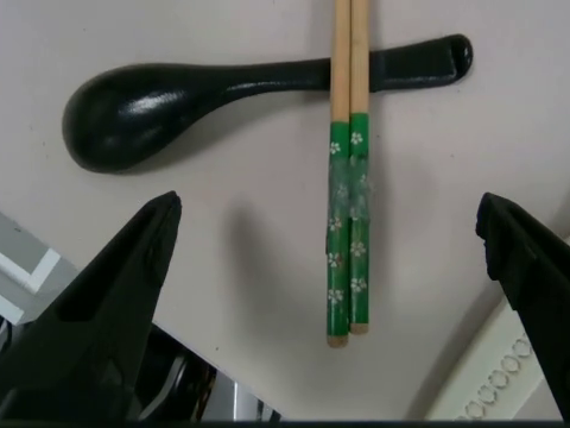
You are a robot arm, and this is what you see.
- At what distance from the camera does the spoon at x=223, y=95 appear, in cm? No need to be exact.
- About 14 centimetres
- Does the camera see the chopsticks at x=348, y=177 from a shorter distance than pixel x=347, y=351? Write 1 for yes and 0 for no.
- 1
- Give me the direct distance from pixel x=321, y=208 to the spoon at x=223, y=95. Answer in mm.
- About 56 millimetres
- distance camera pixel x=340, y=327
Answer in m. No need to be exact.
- About 0.12 metres
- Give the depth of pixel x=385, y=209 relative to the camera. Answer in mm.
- About 152 millimetres
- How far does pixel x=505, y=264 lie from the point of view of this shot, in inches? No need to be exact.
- About 4 inches
